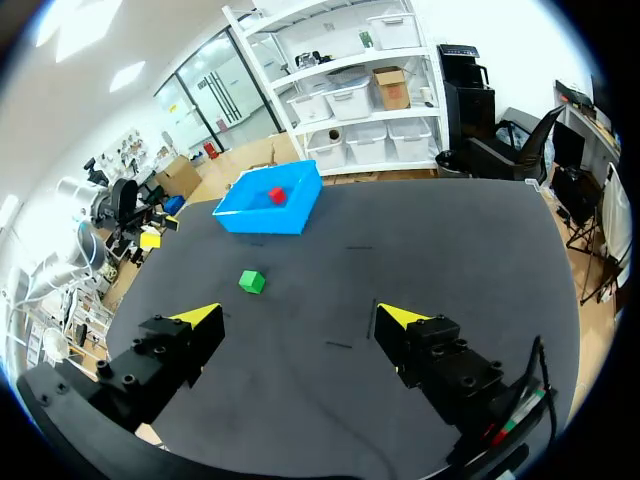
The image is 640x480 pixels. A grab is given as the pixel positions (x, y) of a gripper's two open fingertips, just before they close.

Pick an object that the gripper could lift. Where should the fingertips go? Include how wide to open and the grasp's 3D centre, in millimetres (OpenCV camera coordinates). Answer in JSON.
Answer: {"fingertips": [[270, 205], [289, 193]], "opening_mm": 54, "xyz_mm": [-70, -84, 516]}

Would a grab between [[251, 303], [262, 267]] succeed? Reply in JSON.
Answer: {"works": true}

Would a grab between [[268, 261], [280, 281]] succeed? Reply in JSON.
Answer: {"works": false, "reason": "misses"}

